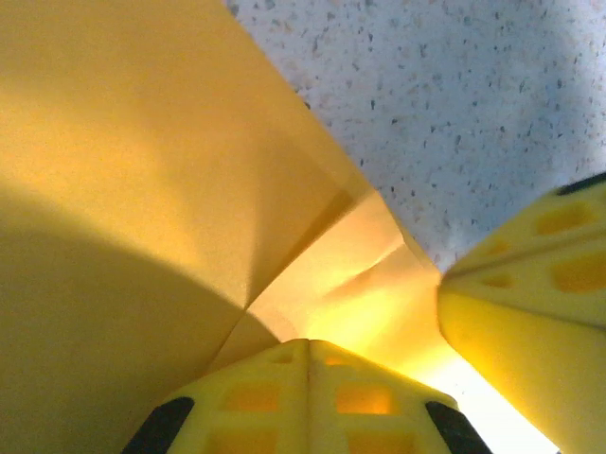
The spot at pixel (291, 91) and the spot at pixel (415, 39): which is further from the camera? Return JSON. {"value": "spot at pixel (415, 39)"}
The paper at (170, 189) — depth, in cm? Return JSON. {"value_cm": 7.7}
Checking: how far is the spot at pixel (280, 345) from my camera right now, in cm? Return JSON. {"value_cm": 8.5}
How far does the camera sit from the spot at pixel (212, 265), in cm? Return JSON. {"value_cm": 8.2}
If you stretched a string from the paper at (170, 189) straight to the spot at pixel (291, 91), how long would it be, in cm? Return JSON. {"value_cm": 3.8}
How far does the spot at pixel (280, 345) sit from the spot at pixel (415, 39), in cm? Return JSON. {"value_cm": 9.7}
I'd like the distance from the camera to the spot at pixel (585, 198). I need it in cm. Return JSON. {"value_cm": 7.9}
